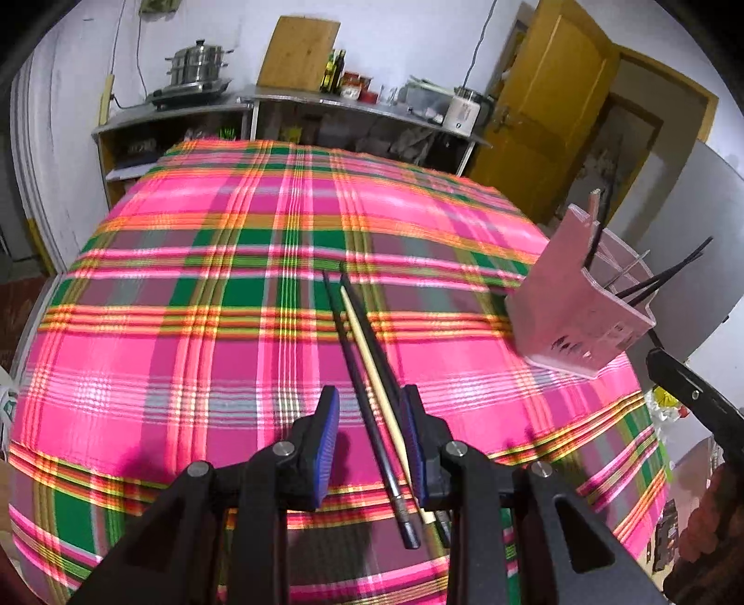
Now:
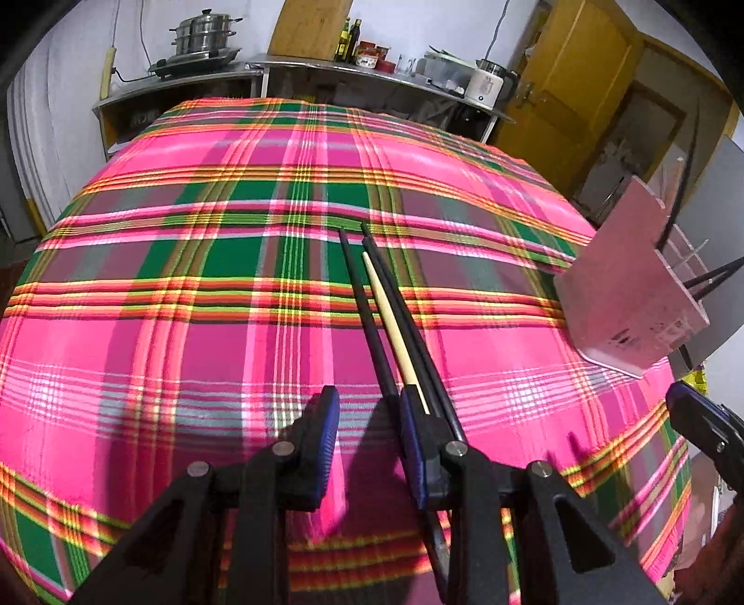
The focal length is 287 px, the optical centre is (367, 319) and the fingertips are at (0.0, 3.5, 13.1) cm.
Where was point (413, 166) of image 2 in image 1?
[384, 209]
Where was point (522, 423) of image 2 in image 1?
[465, 415]
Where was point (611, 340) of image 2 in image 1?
[553, 346]
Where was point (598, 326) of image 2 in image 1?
[542, 335]
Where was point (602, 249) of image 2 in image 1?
[545, 270]
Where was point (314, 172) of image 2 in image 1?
[302, 219]
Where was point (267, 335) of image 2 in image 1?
[272, 349]
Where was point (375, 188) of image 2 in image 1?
[351, 233]
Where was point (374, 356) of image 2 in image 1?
[348, 365]
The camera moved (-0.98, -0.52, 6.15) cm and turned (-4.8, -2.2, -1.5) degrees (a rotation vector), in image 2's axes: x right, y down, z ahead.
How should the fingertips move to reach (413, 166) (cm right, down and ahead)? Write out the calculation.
Same point in image 1: (384, 209)
Lens distortion: too large to triangulate
Estimated depth: about 27.4 cm
Right of the camera: about 5.0 cm
Down from the camera: about -16.4 cm
Offset = (right, down, depth) - fingertips = (5.0, -16.4, 27.4) - (0.0, 3.5, 13.1) = (5.0, -19.9, 14.3) cm
Would closing now pinch that exact spot? no
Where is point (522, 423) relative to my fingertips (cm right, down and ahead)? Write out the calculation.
Same point in image 1: (465, 415)
Lens distortion: too large to triangulate
Estimated depth: about 14.1 cm
Right of the camera: about 9.0 cm
Down from the camera: about 6.0 cm
Offset = (right, down, depth) - fingertips = (9.0, 6.0, 14.1) - (0.0, 3.5, 13.1) = (9.0, 2.5, 1.0) cm
Would closing now pinch that exact spot? no
